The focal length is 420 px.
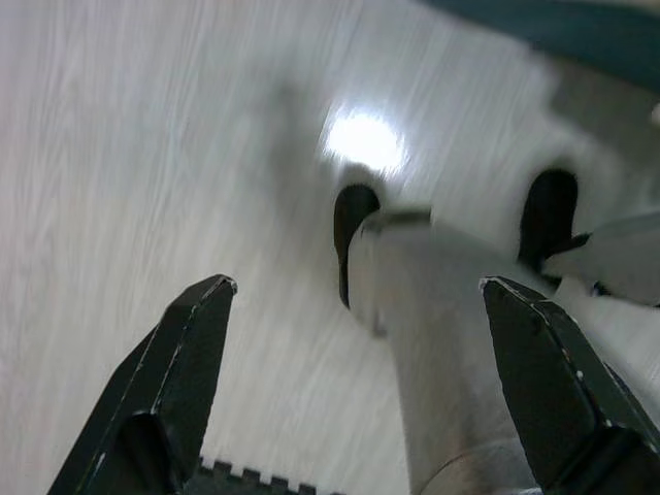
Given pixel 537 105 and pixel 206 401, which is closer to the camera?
pixel 206 401

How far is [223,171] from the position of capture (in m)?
0.618

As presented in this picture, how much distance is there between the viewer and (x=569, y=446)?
73 millimetres

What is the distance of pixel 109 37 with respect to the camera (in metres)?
0.560

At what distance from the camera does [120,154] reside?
0.618 metres

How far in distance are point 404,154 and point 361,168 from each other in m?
0.065

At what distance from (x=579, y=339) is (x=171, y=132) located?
2.060 feet

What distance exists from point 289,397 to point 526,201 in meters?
0.494

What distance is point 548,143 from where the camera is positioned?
1.915 feet

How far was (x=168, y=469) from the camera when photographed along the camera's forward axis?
7.2cm

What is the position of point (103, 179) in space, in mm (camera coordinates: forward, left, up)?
(627, 344, 99)

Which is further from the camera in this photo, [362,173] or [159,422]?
[362,173]

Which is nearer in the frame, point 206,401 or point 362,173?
point 206,401

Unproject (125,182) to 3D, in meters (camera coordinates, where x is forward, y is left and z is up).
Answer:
(0.626, 0.311, 0.096)

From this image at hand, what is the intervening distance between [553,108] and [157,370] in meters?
0.637

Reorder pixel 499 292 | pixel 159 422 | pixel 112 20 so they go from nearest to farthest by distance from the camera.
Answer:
pixel 159 422
pixel 499 292
pixel 112 20

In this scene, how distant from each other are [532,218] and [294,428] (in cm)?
52.4

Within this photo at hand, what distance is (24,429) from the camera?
0.738 metres

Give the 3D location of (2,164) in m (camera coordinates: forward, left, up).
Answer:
(0.628, 0.497, 0.123)

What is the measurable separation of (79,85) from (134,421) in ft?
2.134

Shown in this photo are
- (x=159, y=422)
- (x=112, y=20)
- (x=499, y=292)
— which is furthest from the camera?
(x=112, y=20)

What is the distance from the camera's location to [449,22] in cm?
55.3

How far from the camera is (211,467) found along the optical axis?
751mm
